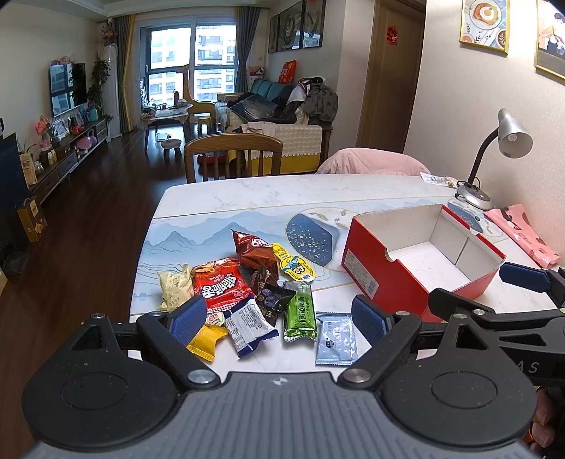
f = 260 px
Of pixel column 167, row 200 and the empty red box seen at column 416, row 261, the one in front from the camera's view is the empty red box seen at column 416, row 261.
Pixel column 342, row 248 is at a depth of 55cm.
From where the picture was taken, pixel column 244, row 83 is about 425cm away.
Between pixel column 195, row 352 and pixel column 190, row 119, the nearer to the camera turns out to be pixel column 195, row 352.
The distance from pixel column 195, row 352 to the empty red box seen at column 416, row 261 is 47cm.
